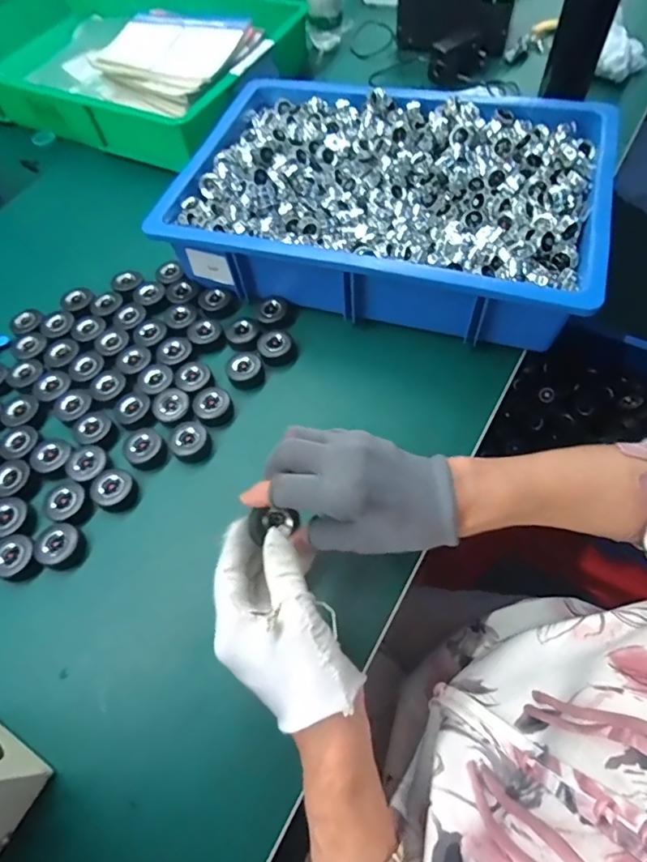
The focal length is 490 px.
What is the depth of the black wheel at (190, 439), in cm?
47.7
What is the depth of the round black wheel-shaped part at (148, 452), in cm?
47.6
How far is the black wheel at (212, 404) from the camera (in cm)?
49.4
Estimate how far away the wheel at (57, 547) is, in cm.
42.9
